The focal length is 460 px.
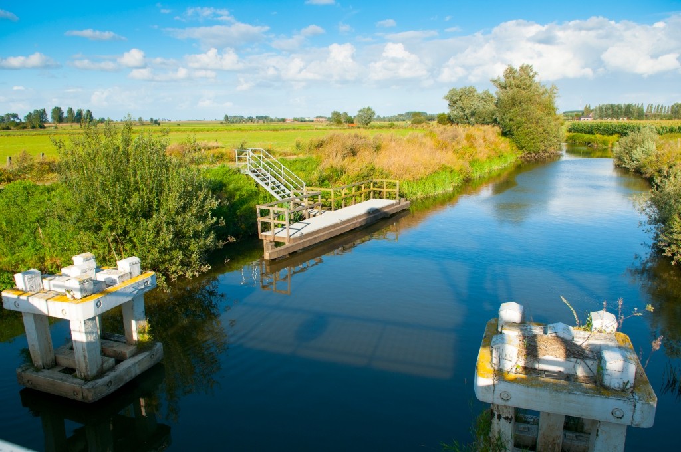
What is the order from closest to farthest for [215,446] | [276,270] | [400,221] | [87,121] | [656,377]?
[215,446] < [656,377] < [87,121] < [276,270] < [400,221]

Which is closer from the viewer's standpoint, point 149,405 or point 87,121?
point 149,405

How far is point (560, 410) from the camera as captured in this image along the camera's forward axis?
14.7 ft

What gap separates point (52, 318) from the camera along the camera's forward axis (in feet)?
39.3

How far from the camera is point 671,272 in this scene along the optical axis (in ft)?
48.7

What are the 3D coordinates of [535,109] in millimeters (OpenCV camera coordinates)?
(22003, -13157, 52094)

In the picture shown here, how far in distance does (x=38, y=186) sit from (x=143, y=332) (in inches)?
433

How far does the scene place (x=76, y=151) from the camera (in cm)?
1284

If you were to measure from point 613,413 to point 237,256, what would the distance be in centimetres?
1449

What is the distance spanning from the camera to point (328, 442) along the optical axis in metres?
7.09

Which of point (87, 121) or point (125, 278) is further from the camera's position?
point (87, 121)

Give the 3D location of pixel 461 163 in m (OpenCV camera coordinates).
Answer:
(9.69, -5.02, 36.91)

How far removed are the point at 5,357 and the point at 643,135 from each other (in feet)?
148

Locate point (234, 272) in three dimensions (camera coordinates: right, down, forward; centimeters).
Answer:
(-353, 156, 1538)

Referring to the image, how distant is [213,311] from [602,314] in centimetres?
937

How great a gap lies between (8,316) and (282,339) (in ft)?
24.5

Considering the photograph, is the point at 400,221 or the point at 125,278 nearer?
the point at 125,278

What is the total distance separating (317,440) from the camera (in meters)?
7.13

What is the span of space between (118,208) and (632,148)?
4260 centimetres

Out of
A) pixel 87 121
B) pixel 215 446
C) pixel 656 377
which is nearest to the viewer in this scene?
pixel 215 446

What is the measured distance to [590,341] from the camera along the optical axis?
504 cm

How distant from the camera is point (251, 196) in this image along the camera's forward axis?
70.5 feet

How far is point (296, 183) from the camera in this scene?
23266 millimetres
